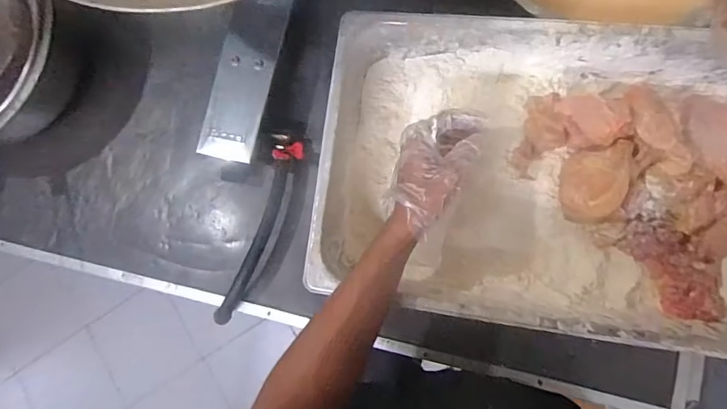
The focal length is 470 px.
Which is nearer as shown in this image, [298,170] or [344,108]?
[344,108]

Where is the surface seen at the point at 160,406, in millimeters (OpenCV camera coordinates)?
(-702, 698, 1700)

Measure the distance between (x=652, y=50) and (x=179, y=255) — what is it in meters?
0.677

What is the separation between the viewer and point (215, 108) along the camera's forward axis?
0.665 metres

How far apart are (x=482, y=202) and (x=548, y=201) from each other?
76 millimetres

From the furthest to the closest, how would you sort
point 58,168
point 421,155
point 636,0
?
point 58,168 > point 636,0 > point 421,155

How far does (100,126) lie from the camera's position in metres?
0.795

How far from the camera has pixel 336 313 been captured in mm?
467

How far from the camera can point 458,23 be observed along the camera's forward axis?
0.525 m

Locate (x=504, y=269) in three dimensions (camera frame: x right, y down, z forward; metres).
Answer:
(0.172, 0.078, 0.573)

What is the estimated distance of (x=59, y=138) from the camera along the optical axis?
2.466 ft

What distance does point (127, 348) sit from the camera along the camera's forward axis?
163.3cm

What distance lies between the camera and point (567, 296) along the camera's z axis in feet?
1.810

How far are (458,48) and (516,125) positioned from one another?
0.389 feet

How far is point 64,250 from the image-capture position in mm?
752

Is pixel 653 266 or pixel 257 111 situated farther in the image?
pixel 257 111

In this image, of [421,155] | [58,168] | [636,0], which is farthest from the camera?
[58,168]

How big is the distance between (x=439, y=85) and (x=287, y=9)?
0.768 ft

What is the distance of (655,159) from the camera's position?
52.8 cm

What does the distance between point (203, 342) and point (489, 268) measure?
1.266 metres

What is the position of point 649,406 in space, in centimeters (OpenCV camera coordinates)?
(36.6, 25.7, 60.6)

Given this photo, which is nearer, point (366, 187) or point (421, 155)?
point (421, 155)

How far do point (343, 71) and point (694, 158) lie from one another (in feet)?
1.351
